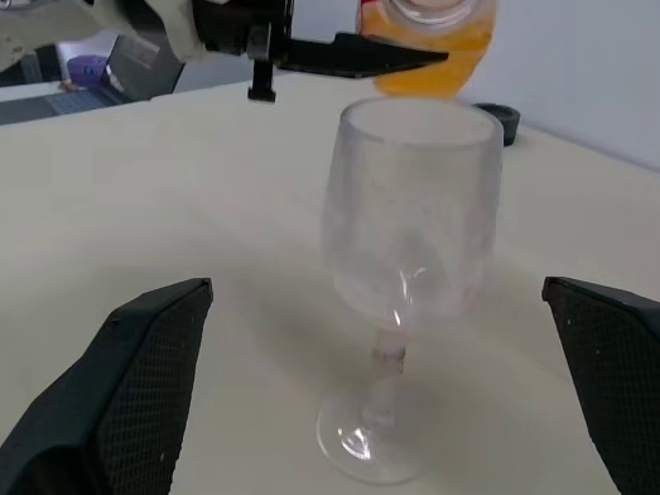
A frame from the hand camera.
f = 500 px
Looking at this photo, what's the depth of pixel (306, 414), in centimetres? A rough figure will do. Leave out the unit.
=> 27
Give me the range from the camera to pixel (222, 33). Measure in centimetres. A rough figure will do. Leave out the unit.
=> 21
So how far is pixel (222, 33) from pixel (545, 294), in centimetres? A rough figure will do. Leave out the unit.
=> 18
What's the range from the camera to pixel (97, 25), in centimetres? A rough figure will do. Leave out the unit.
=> 24
